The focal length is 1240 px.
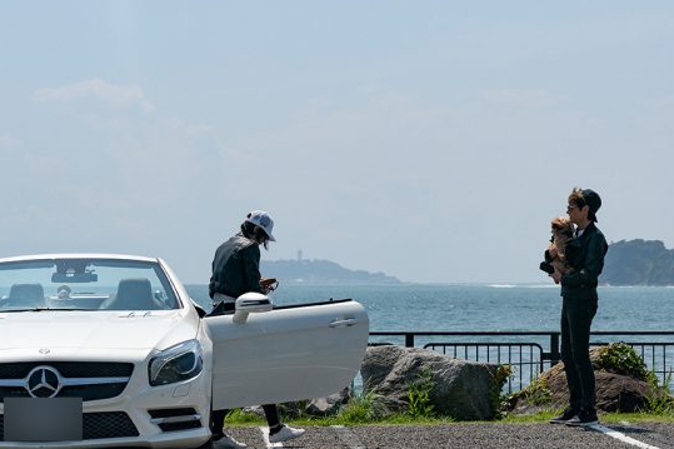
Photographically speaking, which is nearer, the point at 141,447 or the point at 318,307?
the point at 141,447

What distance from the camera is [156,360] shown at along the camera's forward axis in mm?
7773

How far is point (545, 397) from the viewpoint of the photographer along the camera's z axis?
13601 mm

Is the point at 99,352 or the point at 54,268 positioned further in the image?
the point at 54,268

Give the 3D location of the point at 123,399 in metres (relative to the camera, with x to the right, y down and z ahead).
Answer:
(-1.30, 1.07, 7.61)

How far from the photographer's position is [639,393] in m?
13.1

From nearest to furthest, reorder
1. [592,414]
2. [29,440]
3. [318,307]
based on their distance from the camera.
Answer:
[29,440]
[318,307]
[592,414]

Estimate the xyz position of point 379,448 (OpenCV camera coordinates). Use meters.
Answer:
(0.33, 1.75, 9.71)

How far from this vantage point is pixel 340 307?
942 cm

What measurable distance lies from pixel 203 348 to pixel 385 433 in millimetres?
2966

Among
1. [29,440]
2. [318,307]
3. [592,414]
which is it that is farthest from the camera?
[592,414]

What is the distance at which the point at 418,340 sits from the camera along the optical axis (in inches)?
2711

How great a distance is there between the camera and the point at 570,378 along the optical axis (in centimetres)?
1118

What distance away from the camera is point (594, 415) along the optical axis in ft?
36.1

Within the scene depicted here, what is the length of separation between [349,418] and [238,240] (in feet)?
10.1

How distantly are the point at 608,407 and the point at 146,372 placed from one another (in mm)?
6599

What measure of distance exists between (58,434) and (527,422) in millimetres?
5475

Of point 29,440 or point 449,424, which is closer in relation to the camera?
point 29,440

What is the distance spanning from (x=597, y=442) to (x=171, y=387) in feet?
12.7

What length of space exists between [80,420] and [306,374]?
6.94ft

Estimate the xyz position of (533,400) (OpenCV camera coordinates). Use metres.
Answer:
(2.16, 1.94, 13.61)

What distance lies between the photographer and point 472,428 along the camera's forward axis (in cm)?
1099

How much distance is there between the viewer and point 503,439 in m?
10.2
